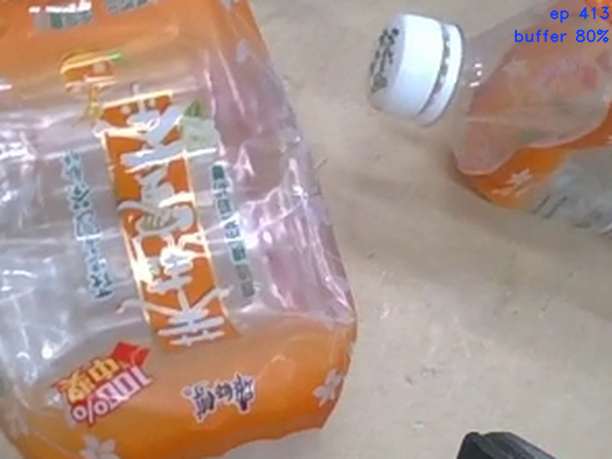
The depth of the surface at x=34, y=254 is 23.4 centimetres.
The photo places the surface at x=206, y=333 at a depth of 23.9 centimetres.
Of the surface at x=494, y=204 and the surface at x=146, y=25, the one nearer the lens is the surface at x=146, y=25.
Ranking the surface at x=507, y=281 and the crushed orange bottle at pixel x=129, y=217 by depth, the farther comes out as the surface at x=507, y=281.
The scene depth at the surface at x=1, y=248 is 23.2 centimetres.
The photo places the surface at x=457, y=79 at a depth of 27.2 centimetres.
